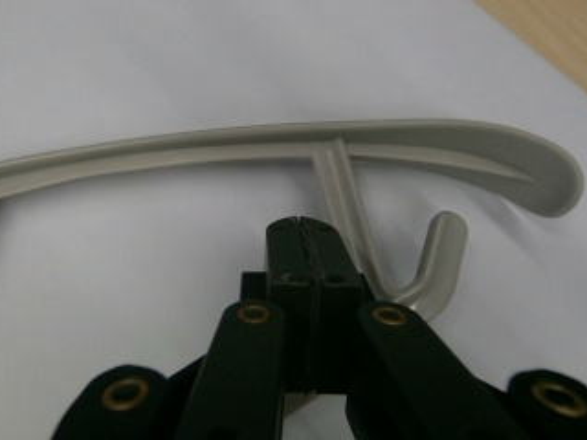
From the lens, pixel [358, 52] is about 17 cm away.
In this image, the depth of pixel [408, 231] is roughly 16 cm.
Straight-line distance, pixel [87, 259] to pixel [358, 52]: 13 cm.
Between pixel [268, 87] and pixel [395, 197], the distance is 7 cm.
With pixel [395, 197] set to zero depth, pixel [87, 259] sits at -4 cm.
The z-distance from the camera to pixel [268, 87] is 16 cm.
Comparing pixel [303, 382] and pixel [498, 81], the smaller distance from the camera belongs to pixel [303, 382].
